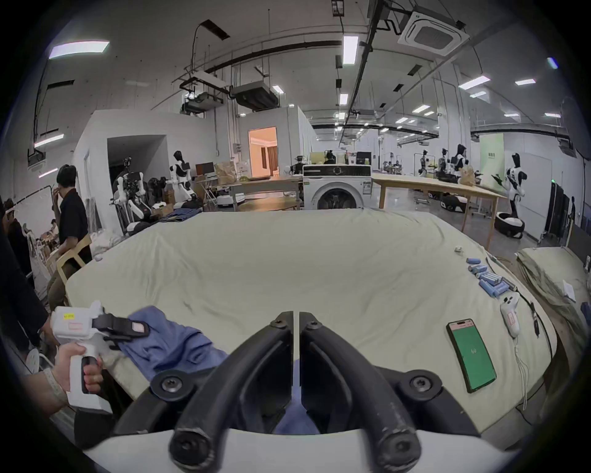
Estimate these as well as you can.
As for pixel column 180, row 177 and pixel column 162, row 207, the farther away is pixel column 180, row 177.
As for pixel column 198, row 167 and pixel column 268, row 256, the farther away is pixel column 198, row 167.
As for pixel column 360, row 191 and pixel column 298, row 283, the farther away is pixel column 360, row 191.
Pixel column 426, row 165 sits 15.4 ft from the camera.
